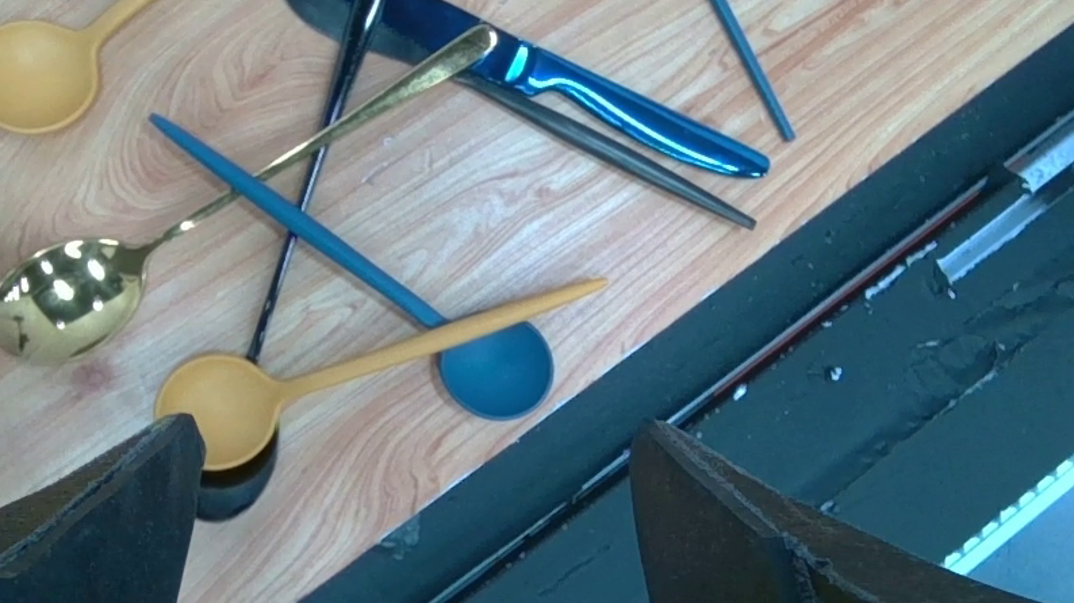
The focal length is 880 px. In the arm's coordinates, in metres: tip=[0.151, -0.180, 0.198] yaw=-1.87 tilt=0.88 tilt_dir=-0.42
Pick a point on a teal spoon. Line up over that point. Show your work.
Teal spoon: pixel (491, 372)
Spot straight below the gripper: (348, 378)
Error right in the image ≈ 0.054 m
Error up in the image ≈ 0.003 m
Image right, in the arm's axes = (cos(yaw), sin(yaw)) = (cos(-1.87), sin(-1.87)) = (-0.295, -0.956)
Image up, in the arm's axes = (-sin(yaw), cos(yaw)) = (0.956, -0.295)
Move = error right × image right + error up × image up = 0.054 × (-0.295, -0.956) + 0.003 × (0.956, -0.295) = (-0.013, -0.053) m
Goal = tip + move = (0.151, -0.180) + (-0.013, -0.053) = (0.138, -0.233) m
Length of the move = √((-0.013)² + (-0.053)²) = 0.055 m
Lined up before moving (within 0.02 m)? 0.055 ≥ 0.02, so no
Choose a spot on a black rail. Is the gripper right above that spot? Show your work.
Black rail: pixel (844, 344)
Spot straight below the gripper: (348, 378)
Error right in the image ≈ 0.210 m
Error up in the image ≈ 0.016 m
Image right, in the arm's axes = (cos(yaw), sin(yaw)) = (cos(-1.87), sin(-1.87)) = (-0.295, -0.956)
Image up, in the arm's axes = (-sin(yaw), cos(yaw)) = (0.956, -0.295)
Move = error right × image right + error up × image up = 0.210 × (-0.295, -0.956) + 0.016 × (0.956, -0.295) = (-0.047, -0.205) m
Goal = tip + move = (0.151, -0.180) + (-0.047, -0.205) = (0.104, -0.385) m
Length of the move = √((-0.047)² + (-0.205)²) = 0.210 m
Lined up (within 0.02 m)? 0.210 ≥ 0.02, so no
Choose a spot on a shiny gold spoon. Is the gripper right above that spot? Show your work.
Shiny gold spoon: pixel (61, 291)
Spot straight below the gripper: (348, 378)
Error right in the image ≈ -0.099 m
Error up in the image ≈ 0.030 m
Image right, in the arm's axes = (cos(yaw), sin(yaw)) = (cos(-1.87), sin(-1.87)) = (-0.295, -0.956)
Image up, in the arm's axes = (-sin(yaw), cos(yaw)) = (0.956, -0.295)
Move = error right × image right + error up × image up = -0.099 × (-0.295, -0.956) + 0.030 × (0.956, -0.295) = (0.058, 0.086) m
Goal = tip + move = (0.151, -0.180) + (0.058, 0.086) = (0.209, -0.094) m
Length of the move = √(0.058² + 0.086²) = 0.104 m
Lined up (within 0.02 m)? 0.104 ≥ 0.02, so no
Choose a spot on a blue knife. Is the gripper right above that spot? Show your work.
Blue knife: pixel (559, 80)
Spot straight below the gripper: (348, 378)
Error right in the image ≈ 0.080 m
Error up in the image ≈ 0.117 m
Image right, in the arm's axes = (cos(yaw), sin(yaw)) = (cos(-1.87), sin(-1.87)) = (-0.295, -0.956)
Image up, in the arm's axes = (-sin(yaw), cos(yaw)) = (0.956, -0.295)
Move = error right × image right + error up × image up = 0.080 × (-0.295, -0.956) + 0.117 × (0.956, -0.295) = (0.088, -0.111) m
Goal = tip + move = (0.151, -0.180) + (0.088, -0.111) = (0.239, -0.291) m
Length of the move = √(0.088² + (-0.111)²) = 0.142 m
Lined up (within 0.02 m)? 0.142 ≥ 0.02, so no
